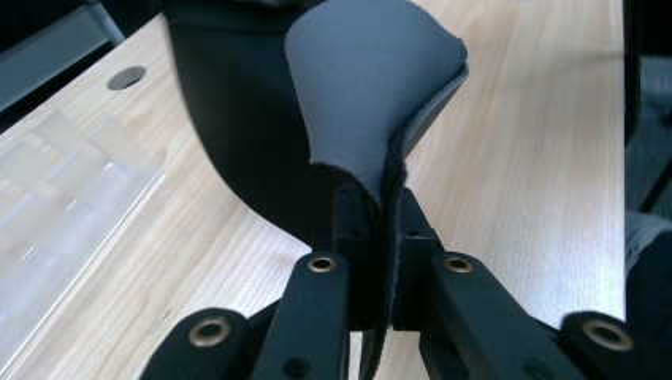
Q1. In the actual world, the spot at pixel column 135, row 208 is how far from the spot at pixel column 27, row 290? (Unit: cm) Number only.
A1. 8.8

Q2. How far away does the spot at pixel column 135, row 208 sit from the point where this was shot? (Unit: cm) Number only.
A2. 28.7

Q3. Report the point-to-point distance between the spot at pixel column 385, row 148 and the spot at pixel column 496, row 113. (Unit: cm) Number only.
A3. 24.5

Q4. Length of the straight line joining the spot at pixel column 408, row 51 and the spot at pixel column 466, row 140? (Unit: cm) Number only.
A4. 21.1

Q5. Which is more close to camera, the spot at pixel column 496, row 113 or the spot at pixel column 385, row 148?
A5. spot at pixel column 385, row 148

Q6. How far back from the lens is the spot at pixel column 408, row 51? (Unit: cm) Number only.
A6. 7.9

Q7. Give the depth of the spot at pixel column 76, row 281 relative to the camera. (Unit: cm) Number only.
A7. 25.2

